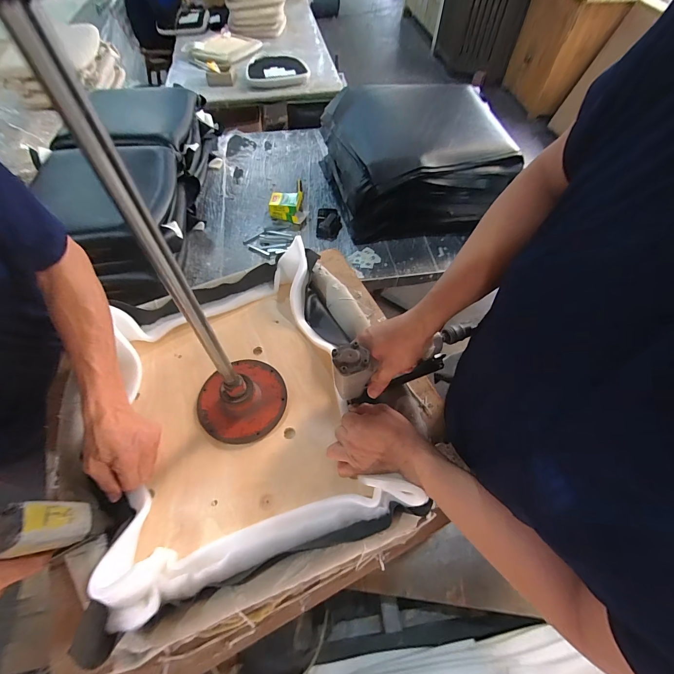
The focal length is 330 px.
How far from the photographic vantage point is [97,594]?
34.7 cm

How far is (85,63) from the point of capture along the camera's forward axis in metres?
1.612

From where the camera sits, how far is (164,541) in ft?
1.489

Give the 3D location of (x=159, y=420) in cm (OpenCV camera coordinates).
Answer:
(-28.5, 13.4, 53.4)

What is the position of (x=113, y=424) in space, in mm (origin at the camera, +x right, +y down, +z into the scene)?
(-304, 119, 450)

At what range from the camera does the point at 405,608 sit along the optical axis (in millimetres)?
1199

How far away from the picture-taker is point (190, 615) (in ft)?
1.304

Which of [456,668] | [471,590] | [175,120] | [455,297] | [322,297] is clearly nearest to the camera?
[455,297]

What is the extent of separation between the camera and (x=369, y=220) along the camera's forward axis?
112.5cm

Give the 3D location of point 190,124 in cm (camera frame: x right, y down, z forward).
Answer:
(-61.9, -89.4, 139.5)

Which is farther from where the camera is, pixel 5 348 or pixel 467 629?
pixel 467 629

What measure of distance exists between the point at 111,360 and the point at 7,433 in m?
0.295

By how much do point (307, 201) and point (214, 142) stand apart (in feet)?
1.876

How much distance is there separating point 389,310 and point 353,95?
1.123 meters

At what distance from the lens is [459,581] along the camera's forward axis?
112.2cm

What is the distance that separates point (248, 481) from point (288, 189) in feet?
4.275

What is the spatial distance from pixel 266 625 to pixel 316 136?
1.817 metres

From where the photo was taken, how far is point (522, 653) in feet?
3.080

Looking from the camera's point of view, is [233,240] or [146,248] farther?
[233,240]

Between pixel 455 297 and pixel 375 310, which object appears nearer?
pixel 455 297

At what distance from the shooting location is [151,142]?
110.6cm

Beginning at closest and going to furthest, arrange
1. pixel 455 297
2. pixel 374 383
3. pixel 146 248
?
1. pixel 146 248
2. pixel 455 297
3. pixel 374 383

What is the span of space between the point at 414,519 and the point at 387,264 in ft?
2.977
